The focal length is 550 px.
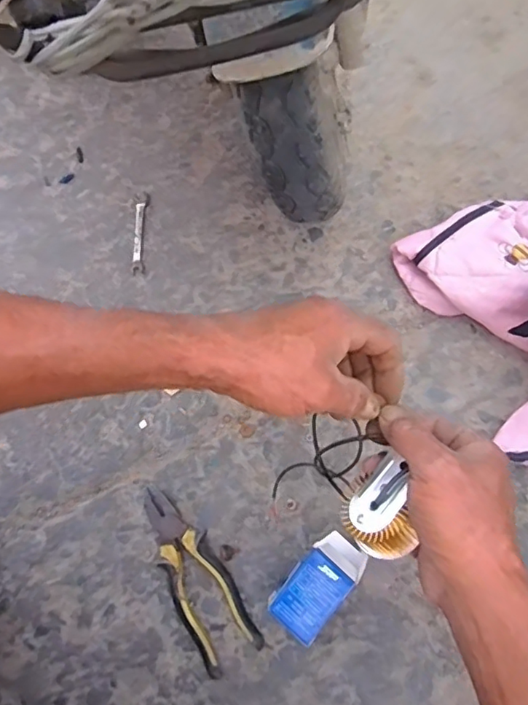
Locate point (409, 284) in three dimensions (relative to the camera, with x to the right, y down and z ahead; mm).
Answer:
(178, -83, 665)

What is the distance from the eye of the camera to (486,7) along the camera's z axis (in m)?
0.83

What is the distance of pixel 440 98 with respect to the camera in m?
0.78

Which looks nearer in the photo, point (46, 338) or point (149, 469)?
point (46, 338)

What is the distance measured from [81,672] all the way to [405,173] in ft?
2.29

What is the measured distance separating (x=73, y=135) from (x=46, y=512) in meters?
0.51

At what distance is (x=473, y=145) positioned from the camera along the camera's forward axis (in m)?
0.76

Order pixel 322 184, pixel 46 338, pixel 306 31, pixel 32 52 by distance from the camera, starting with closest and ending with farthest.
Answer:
pixel 32 52 < pixel 306 31 < pixel 46 338 < pixel 322 184

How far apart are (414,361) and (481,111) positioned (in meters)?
0.40

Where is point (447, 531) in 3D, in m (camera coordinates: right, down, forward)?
(0.101, 0.098, 0.305)

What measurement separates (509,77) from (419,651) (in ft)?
2.51

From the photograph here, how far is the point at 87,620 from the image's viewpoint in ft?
1.91

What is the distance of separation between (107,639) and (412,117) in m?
0.75

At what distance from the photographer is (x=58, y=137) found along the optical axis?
779 millimetres

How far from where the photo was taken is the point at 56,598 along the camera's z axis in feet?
1.93

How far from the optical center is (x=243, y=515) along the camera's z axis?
60.5 centimetres

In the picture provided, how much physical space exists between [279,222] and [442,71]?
0.35 m

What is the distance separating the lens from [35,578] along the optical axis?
1.949ft

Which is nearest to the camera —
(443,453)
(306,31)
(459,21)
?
(306,31)

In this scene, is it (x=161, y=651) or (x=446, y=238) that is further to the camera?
(x=446, y=238)

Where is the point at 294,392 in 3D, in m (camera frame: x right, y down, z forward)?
(0.018, 0.023, 0.317)

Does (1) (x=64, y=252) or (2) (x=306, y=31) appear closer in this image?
(2) (x=306, y=31)

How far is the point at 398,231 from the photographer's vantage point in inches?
27.84
